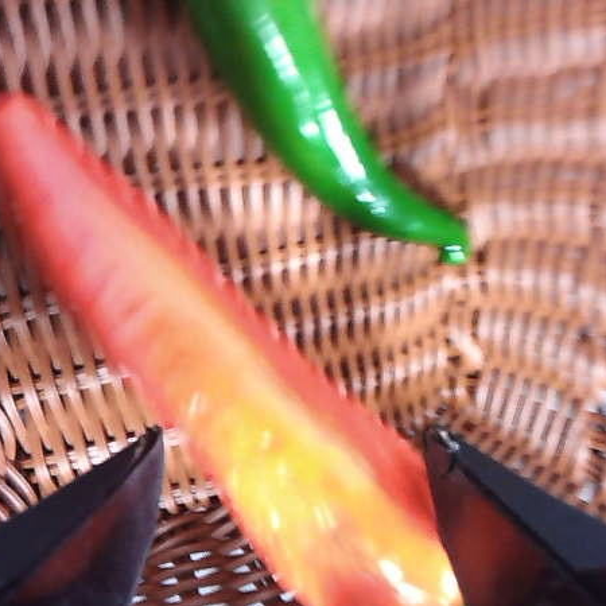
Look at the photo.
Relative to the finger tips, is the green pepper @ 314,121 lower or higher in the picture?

Higher.

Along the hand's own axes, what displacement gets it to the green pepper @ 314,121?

3 millimetres right, 65 millimetres up and 43 millimetres forward.

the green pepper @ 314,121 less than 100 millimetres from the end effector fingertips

Yes.

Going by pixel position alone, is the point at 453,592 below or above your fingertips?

Below.

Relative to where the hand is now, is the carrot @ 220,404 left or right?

Left.

